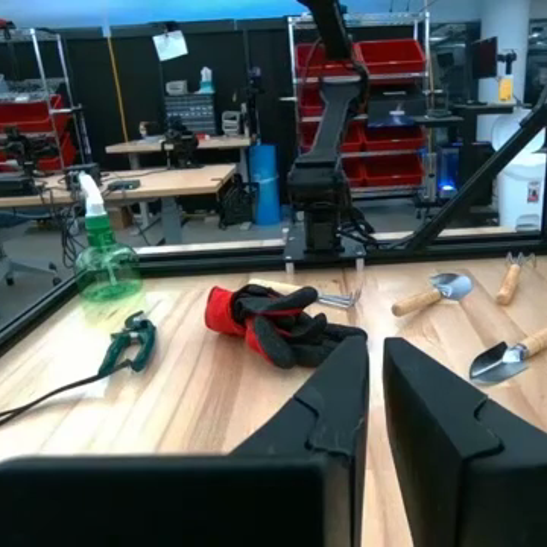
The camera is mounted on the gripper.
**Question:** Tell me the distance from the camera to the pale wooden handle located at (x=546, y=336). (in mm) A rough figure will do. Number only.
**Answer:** 484

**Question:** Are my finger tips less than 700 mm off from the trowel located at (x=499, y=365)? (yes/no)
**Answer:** Yes

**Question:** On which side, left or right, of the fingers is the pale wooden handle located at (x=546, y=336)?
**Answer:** right

